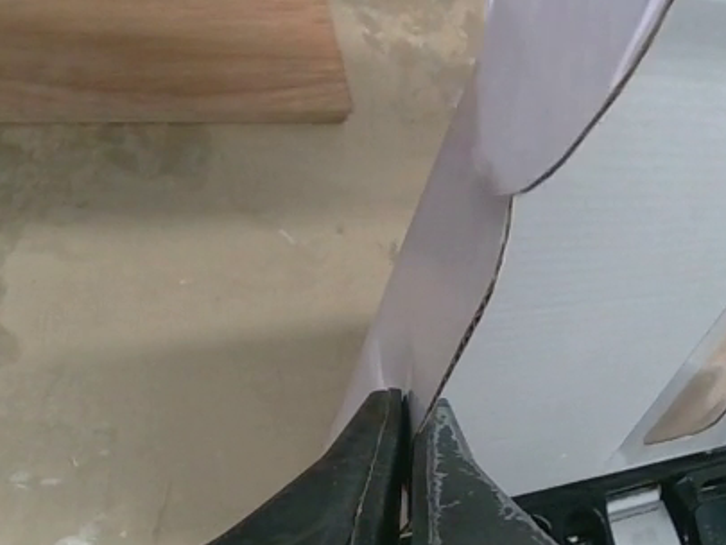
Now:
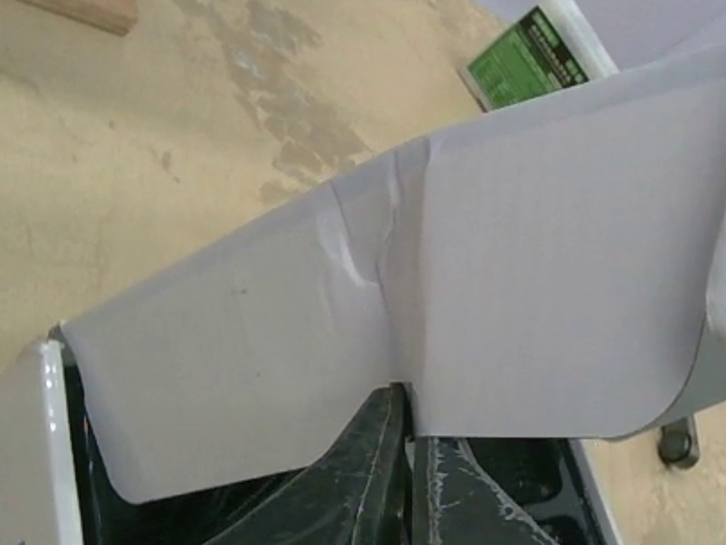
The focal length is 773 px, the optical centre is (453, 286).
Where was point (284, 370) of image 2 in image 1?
out of view
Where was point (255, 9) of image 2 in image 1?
[472, 28]
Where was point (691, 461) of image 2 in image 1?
out of view
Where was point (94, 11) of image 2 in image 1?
[312, 114]
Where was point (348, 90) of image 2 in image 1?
hidden
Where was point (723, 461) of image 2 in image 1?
out of view
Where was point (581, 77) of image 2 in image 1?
out of view
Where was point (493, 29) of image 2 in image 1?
out of view
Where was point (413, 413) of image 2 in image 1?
on the gripper
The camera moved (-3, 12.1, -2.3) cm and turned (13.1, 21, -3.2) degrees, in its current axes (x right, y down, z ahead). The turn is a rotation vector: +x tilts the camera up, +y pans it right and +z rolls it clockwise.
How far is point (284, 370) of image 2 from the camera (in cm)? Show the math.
In image 1: out of view, so can't triangulate
Estimated depth ≈ 15.4 cm
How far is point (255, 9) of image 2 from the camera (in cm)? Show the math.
In image 1: (472, 28)
Lens distortion: small
Corrected for the turn = (472, 28) rotated by (-13.1, -21, 3.2) degrees = (193, 200)
Disparity in y = 200 - 9 = 191 px
Pixels from centre = 200 - 286 = -86 px
Depth = (focal length · move down - pixels from centre · move ahead) / disparity = (773 · 12.1 - (-86) · (-2.3)) / 191 = (9353.3 - 197.8) / 191 = 9155.5 / 191 = 47.9 cm
